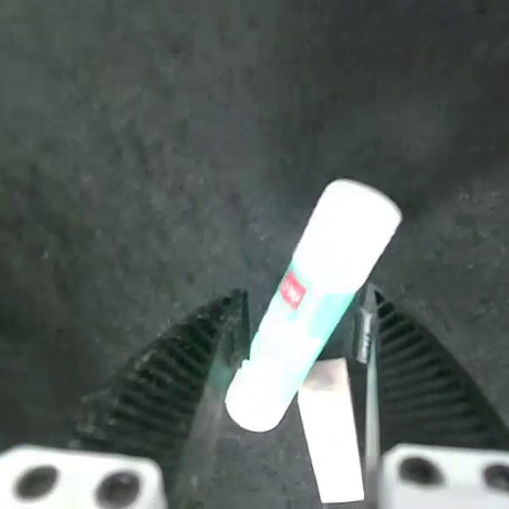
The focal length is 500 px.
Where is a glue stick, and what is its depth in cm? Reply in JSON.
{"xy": [353, 221], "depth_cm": 12.1}
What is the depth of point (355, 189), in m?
0.122
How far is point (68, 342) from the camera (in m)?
0.169
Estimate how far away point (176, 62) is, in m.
0.117
